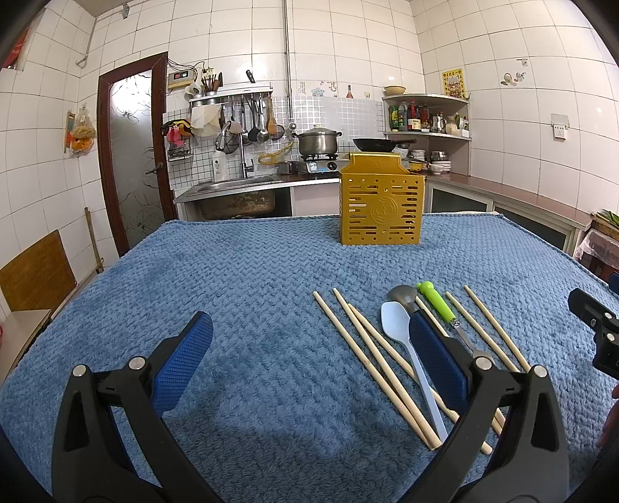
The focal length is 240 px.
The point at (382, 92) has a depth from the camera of 169.2 cm.
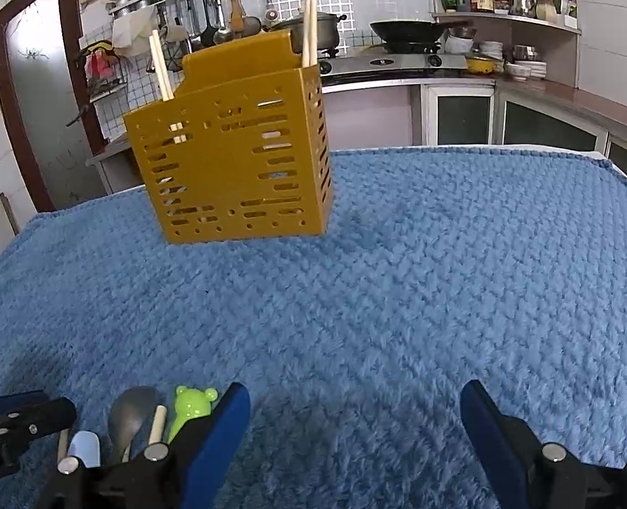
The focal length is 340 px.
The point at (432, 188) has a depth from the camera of 30.6 cm.
